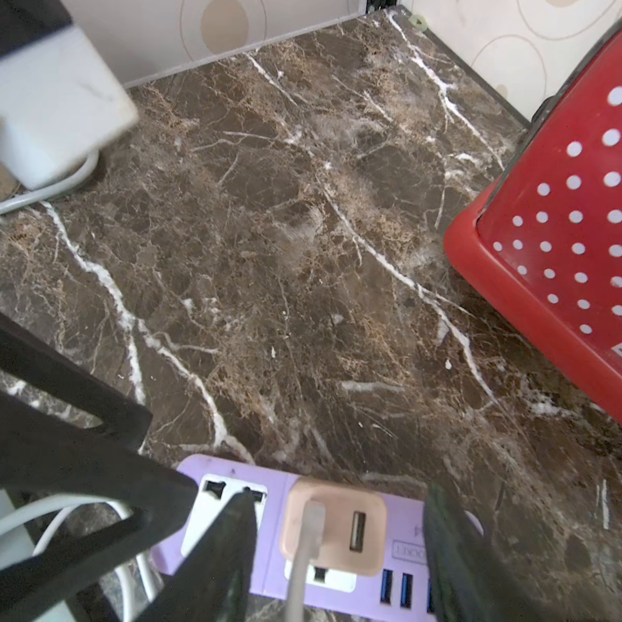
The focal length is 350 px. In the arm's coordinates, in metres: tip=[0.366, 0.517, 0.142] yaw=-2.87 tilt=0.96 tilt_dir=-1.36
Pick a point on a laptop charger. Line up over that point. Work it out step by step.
Laptop charger: pixel (334, 528)
Going straight down, the gripper lands at: (330, 507)
Error right in the picture ≈ 0.001 m
Error up in the picture ≈ -0.007 m
Picture right, in the arm's axes = (cos(yaw), sin(yaw)) = (cos(-2.87), sin(-2.87)) = (-0.963, -0.268)
Picture up, in the arm's axes = (-sin(yaw), cos(yaw)) = (0.268, -0.963)
Move = error right · picture right + error up · picture up = 0.001 · (-0.963, -0.268) + (-0.007) · (0.268, -0.963) = (-0.003, 0.006) m
Goal = tip + move = (0.366, 0.517) + (-0.003, 0.006) = (0.363, 0.523) m
Length of the move = √((-0.003)² + 0.006²) = 0.007 m
Lined up already (within 0.02 m)? 0.007 < 0.02, so yes
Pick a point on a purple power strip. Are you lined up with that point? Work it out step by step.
Purple power strip: pixel (274, 484)
Going straight down, the gripper lands at: (330, 507)
Error right in the picture ≈ -0.026 m
Error up in the picture ≈ 0.009 m
Picture right, in the arm's axes = (cos(yaw), sin(yaw)) = (cos(-2.87), sin(-2.87)) = (-0.963, -0.268)
Picture up, in the arm's axes = (-sin(yaw), cos(yaw)) = (0.268, -0.963)
Move = error right · picture right + error up · picture up = -0.026 · (-0.963, -0.268) + 0.009 · (0.268, -0.963) = (0.027, -0.002) m
Goal = tip + move = (0.366, 0.517) + (0.027, -0.002) = (0.393, 0.515) m
Length of the move = √(0.027² + (-0.002)²) = 0.027 m
Lined up (within 0.02 m)? 0.027 ≥ 0.02, so no
